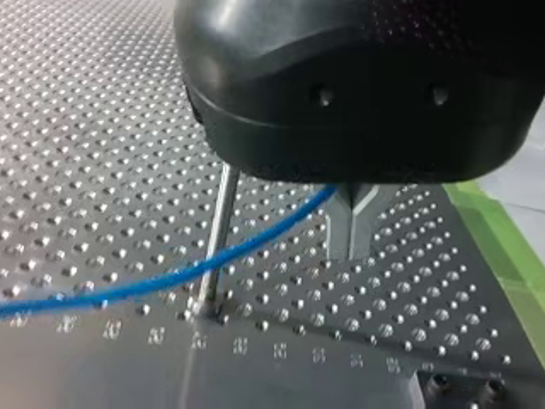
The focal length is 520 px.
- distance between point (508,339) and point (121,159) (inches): 11.1
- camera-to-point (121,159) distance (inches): 14.8
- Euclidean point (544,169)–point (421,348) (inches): 15.1
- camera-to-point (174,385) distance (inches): 8.9
